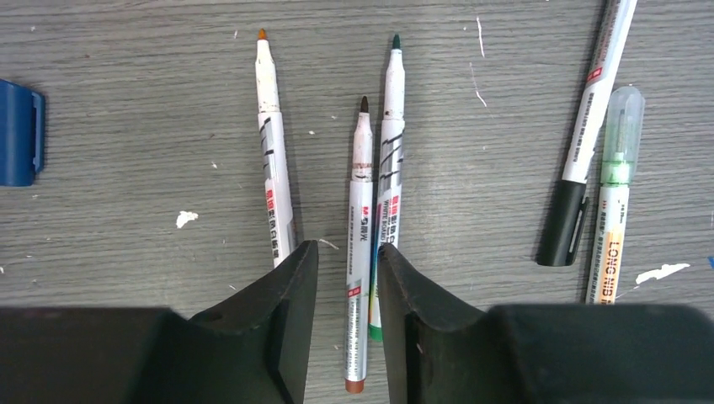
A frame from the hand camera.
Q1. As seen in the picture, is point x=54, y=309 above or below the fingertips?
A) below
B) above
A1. A

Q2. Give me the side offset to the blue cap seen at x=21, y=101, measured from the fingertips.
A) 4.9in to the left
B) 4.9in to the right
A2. A

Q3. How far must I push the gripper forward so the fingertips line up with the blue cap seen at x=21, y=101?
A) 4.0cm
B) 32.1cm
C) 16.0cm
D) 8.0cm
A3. A

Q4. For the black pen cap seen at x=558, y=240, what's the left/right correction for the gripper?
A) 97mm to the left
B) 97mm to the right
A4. B

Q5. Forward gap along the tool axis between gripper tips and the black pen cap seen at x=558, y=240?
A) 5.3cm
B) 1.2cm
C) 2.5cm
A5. B

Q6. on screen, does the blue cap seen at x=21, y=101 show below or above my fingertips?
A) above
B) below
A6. A

